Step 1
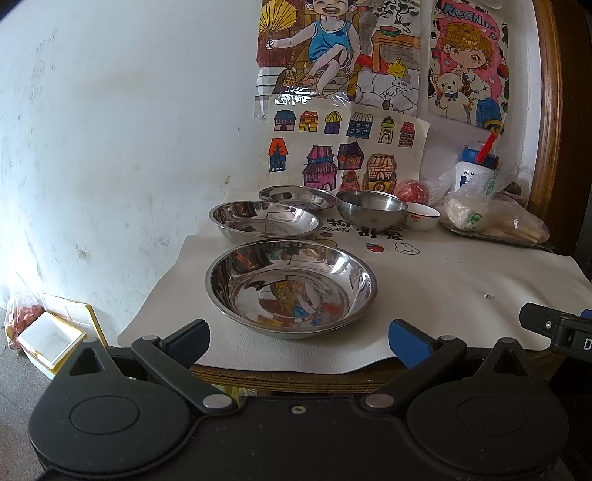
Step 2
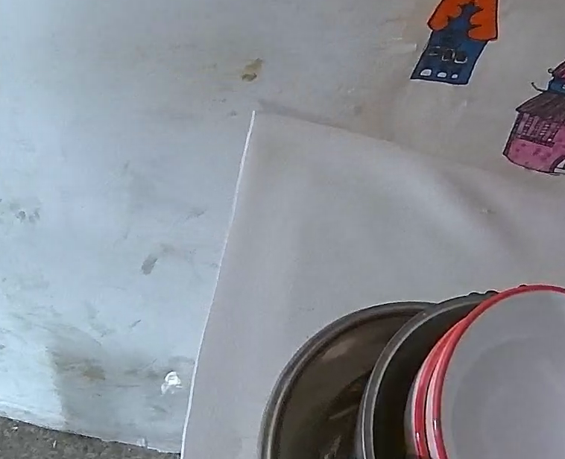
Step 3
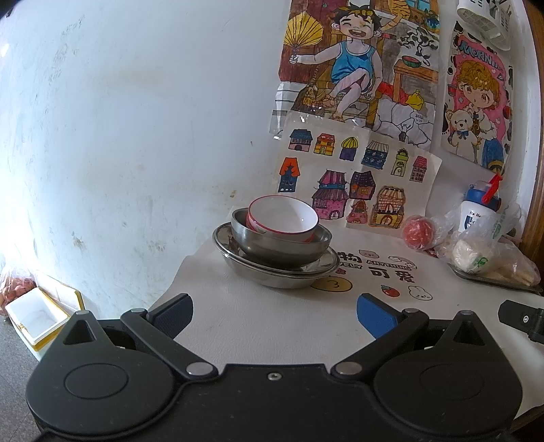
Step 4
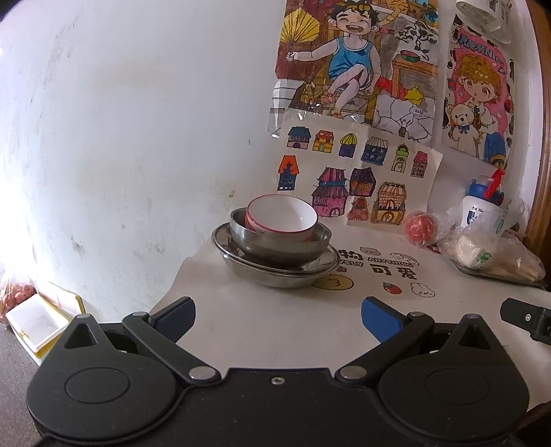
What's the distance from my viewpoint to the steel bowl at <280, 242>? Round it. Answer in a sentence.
The steel bowl at <280, 242> is at a depth of 0.28 m.
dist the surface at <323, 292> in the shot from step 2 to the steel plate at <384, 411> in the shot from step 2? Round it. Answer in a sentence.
Taking depth into account, the surface at <323, 292> in the shot from step 2 and the steel plate at <384, 411> in the shot from step 2 are 0.13 m apart.
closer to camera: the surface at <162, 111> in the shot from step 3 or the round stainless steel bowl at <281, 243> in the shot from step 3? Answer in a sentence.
The surface at <162, 111> in the shot from step 3 and the round stainless steel bowl at <281, 243> in the shot from step 3 differ in depth, and the closer of them is the round stainless steel bowl at <281, 243> in the shot from step 3.
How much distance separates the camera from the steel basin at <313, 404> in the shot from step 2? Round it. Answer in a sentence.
The steel basin at <313, 404> in the shot from step 2 has a depth from the camera of 0.19 m.
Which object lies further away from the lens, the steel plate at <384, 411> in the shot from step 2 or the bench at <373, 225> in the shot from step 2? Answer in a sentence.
Of the steel plate at <384, 411> in the shot from step 2 and the bench at <373, 225> in the shot from step 2, the one farther from the camera is the bench.
